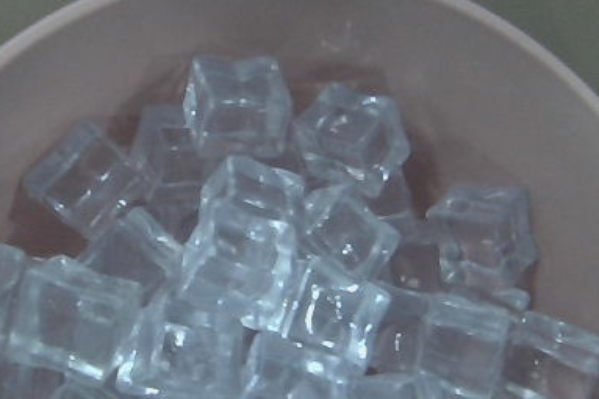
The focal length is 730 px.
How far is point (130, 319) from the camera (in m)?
0.173
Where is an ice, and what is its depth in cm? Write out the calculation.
Position in the image: (85, 180)
Edge pixels: (53, 149), (116, 217)
Size in pixels = sqrt((116 - 53)**2 + (217 - 149)**2) = 93 px
Physical size ~ 2.5 cm
Depth = focal length * physical size / size in pixels = 730 * 2.5 / 93 = 19.6 cm
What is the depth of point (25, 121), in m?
0.175
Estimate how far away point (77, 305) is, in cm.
16.7
